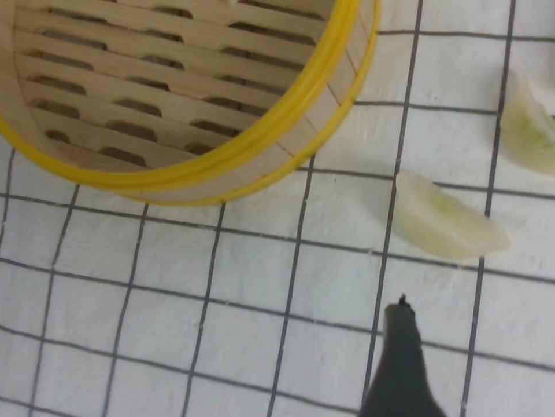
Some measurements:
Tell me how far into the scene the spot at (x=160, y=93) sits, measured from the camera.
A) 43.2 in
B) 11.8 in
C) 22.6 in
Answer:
B
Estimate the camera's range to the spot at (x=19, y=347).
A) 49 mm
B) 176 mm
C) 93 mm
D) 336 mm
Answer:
D
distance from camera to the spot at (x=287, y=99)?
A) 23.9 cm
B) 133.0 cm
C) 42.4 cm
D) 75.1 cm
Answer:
A
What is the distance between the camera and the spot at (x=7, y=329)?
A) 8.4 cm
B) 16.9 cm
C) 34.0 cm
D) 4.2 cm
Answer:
C
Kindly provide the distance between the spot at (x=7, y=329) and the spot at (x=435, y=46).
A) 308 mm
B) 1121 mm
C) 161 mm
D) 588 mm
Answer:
A
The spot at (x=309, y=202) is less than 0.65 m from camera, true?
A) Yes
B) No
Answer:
A
